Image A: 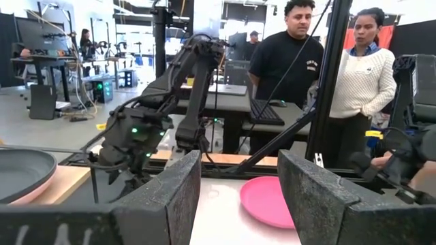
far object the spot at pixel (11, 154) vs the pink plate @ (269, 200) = The pink plate @ (269, 200)
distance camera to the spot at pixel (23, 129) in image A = 297 cm
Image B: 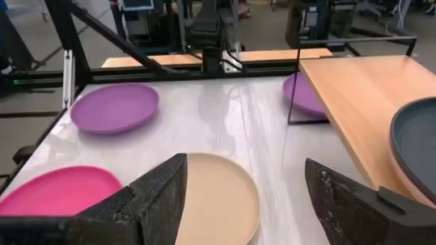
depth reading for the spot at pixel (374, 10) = 344 cm
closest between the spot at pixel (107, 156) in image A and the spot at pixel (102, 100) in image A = The spot at pixel (107, 156) in image A
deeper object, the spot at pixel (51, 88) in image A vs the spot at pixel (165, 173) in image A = The spot at pixel (51, 88) in image A
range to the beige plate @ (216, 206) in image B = 40 cm
